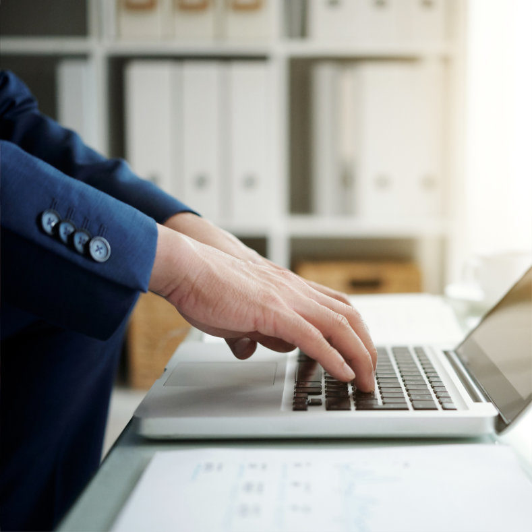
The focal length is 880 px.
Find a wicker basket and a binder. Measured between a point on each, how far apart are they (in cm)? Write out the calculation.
Wicker basket: at (152, 338), depth ≈ 167.2 cm
Binder: at (249, 141), depth ≈ 160.7 cm
Difference across the image ≈ 40.9 cm
Depth difference = 167.2 - 160.7 = 6.5 cm
Total distance = √(difference across the image² + depth difference²) = √(40.9² + 6.5²) = 41.4 cm
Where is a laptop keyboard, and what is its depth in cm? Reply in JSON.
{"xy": [390, 388], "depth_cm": 73.2}
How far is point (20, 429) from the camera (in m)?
0.85
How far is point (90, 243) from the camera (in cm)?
70.3
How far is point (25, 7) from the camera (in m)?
1.79
